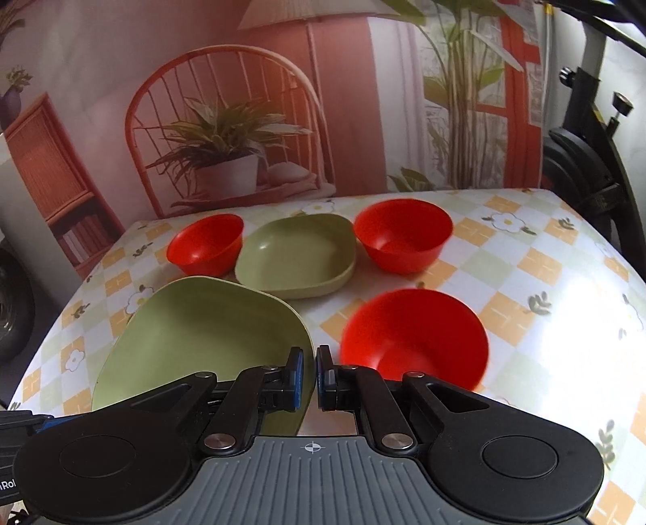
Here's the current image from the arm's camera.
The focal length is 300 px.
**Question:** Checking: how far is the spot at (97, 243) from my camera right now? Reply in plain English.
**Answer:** The spot at (97, 243) lies at roughly 0.688m from the camera.

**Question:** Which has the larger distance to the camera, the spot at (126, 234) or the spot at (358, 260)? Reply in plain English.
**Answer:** Of the spot at (126, 234) and the spot at (358, 260), the one sitting further away is the spot at (126, 234).

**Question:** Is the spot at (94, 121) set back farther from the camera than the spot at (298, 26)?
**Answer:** yes

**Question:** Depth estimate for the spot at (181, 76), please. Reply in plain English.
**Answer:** The depth of the spot at (181, 76) is 0.433m.

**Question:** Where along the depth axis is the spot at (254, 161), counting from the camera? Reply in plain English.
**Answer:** The spot at (254, 161) sits 0.602m from the camera.

